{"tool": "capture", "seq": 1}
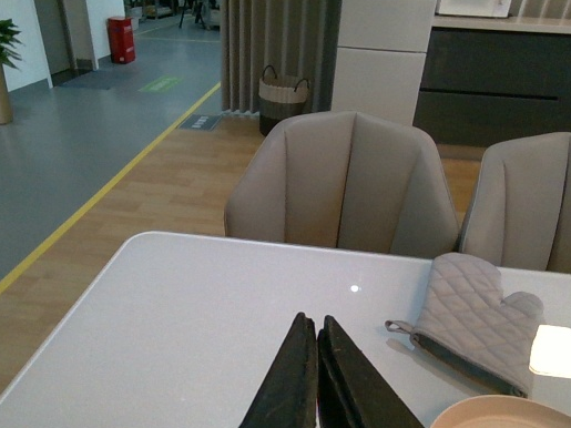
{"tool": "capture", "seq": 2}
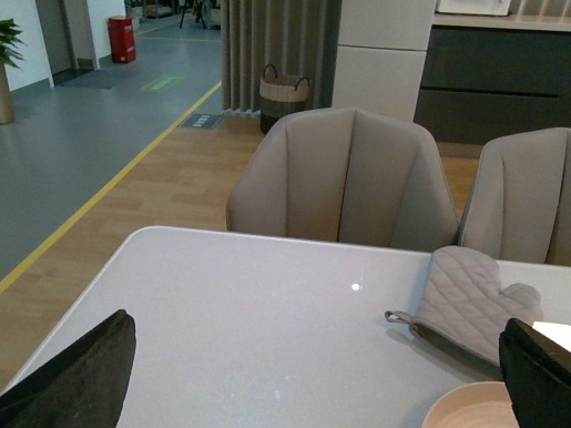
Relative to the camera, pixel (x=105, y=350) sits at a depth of 8.2cm.
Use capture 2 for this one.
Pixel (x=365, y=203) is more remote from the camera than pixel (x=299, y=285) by 22.4cm.
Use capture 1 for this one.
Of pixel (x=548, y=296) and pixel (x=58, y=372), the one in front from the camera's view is pixel (x=58, y=372).
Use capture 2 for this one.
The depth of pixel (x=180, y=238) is 79.6cm.
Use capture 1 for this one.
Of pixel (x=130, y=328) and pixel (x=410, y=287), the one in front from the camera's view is pixel (x=130, y=328).
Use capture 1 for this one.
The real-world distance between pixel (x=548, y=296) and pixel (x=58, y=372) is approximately 71.1cm.
